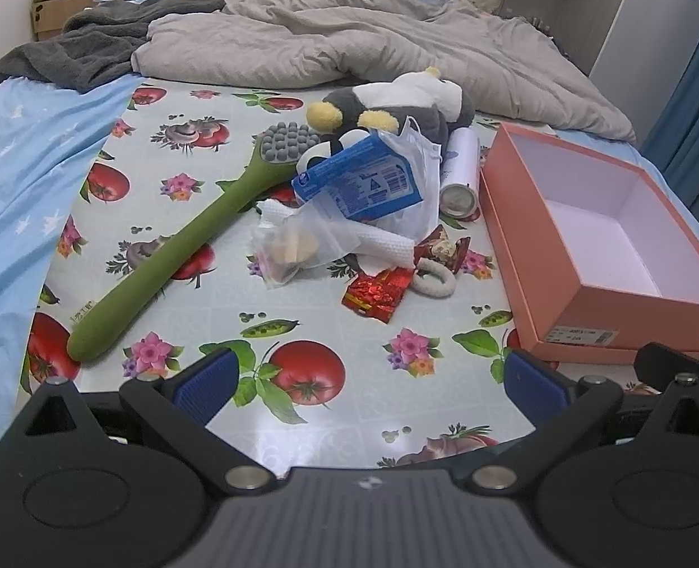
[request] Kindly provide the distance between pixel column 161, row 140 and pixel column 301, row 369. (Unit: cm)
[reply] Close to 42.3 cm.
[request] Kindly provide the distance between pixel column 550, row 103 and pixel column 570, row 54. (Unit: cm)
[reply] Close to 142.2 cm.
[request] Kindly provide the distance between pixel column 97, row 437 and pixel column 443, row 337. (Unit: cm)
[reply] Close to 39.2 cm.
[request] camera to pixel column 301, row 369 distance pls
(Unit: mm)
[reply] The depth is 377 mm.
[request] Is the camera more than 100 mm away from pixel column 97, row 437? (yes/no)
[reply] no
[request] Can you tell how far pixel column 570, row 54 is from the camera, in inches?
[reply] 71.2 in or so.
